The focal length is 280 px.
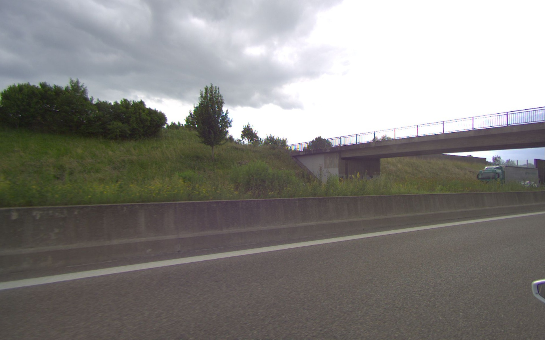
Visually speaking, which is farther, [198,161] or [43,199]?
[198,161]

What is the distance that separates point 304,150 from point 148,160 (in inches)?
852

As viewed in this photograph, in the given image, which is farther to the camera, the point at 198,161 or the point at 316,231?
the point at 198,161

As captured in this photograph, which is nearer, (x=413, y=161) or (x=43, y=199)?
(x=43, y=199)

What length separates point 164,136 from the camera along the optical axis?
1567 inches

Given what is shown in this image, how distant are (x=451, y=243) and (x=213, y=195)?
17.5 ft

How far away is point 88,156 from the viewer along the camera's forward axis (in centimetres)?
2986

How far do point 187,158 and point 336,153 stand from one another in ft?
65.3

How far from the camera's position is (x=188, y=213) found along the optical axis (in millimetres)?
5483

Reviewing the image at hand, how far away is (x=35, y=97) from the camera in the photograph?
104ft

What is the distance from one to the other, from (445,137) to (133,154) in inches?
1332

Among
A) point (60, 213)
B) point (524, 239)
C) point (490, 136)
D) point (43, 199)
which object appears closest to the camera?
point (60, 213)

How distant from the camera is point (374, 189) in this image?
888cm

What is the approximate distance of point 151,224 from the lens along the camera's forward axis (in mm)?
5115

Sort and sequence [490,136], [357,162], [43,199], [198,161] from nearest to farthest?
[43,199] < [490,136] < [198,161] < [357,162]

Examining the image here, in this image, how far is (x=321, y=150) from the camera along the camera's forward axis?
131 ft

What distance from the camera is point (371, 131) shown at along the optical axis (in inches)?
1338

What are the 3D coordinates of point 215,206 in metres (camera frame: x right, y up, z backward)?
(-1.24, -0.70, -5.82)

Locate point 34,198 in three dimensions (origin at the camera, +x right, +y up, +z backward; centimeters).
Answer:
(-420, -44, -489)

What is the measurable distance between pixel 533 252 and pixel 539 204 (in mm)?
12471

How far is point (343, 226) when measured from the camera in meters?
7.45

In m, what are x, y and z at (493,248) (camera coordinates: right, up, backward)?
(4.52, -1.53, -5.77)

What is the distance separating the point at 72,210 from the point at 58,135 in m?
35.8
